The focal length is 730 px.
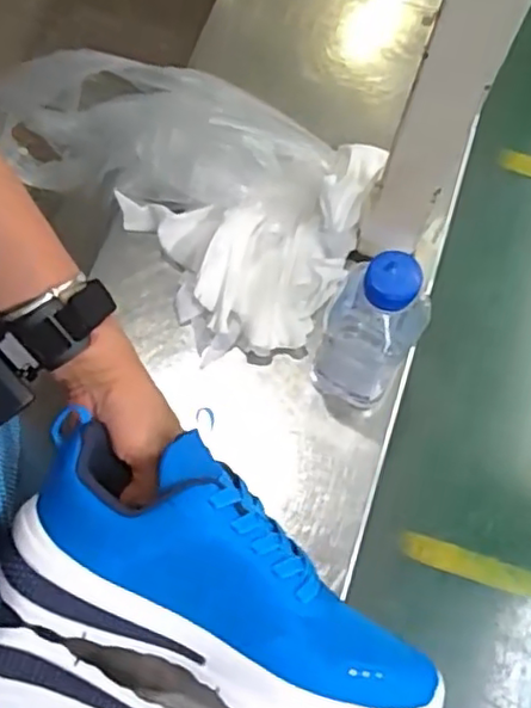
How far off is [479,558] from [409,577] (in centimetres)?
5.4

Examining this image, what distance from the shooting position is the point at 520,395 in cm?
59.1

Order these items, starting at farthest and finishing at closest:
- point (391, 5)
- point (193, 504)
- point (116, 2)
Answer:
point (116, 2), point (391, 5), point (193, 504)

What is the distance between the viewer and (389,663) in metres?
0.387

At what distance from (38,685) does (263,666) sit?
0.116 m

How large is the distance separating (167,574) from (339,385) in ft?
0.666

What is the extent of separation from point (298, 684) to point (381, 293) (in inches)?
8.43

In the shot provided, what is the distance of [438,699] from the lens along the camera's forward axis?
0.393 m

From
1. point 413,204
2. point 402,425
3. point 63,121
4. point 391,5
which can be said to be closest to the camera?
point 413,204

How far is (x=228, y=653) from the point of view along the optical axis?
0.388 m

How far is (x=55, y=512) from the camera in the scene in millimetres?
399

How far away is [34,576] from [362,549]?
0.816 feet

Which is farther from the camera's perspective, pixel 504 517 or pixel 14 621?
pixel 504 517

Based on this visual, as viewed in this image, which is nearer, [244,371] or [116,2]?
[244,371]

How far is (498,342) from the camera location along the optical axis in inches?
23.91

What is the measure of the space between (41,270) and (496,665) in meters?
0.408

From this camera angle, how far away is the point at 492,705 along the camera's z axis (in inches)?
20.21

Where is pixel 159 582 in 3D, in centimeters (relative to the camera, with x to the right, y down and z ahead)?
(-5.7, 12.1, 38.5)

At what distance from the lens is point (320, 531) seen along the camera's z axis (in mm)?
527

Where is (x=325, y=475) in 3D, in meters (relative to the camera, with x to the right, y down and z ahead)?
(0.043, 0.089, 0.538)

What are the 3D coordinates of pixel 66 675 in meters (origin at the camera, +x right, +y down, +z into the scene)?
(-0.105, 0.169, 0.378)

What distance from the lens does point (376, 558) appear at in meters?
0.541
